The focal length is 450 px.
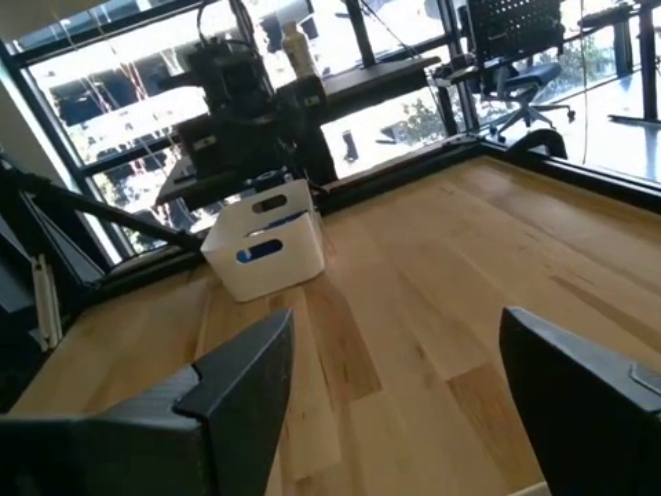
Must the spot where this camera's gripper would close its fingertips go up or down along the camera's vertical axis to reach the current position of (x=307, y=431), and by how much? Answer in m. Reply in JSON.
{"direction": "down", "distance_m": 0.119}

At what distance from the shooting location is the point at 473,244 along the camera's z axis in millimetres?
503

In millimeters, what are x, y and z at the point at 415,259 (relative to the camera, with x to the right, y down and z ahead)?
(100, 14, 518)

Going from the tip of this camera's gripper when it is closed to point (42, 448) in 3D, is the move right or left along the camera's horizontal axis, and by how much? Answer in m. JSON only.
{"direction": "left", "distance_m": 0.042}

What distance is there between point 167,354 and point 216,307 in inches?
3.48

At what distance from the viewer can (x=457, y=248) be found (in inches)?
19.94

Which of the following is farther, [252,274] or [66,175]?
[66,175]

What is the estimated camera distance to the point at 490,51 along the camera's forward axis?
2.414 m

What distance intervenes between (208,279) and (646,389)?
26.31 inches

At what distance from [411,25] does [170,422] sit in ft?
10.586

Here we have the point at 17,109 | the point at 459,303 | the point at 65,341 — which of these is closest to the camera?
the point at 459,303

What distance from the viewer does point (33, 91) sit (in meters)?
2.767

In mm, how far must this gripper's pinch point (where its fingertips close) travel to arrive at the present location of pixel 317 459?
240

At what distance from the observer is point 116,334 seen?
24.53 inches

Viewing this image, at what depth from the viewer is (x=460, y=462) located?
10.53 inches

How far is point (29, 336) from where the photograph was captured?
2.548ft

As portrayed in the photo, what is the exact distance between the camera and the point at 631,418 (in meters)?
0.060

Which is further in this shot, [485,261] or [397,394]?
[485,261]

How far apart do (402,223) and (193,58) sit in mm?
346

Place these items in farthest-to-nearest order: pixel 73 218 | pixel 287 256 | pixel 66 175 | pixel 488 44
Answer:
pixel 66 175
pixel 488 44
pixel 73 218
pixel 287 256

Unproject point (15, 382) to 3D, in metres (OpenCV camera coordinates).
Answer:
(-0.403, 0.172, 0.598)

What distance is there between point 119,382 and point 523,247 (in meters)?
0.461

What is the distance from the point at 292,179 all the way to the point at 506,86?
12.420ft

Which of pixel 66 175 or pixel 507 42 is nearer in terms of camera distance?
pixel 507 42

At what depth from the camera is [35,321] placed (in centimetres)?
77.8

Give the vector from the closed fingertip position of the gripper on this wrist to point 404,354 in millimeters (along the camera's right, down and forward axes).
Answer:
(45, 71, 268)

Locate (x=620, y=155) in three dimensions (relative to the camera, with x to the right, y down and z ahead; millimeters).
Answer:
(1930, -620, 2839)
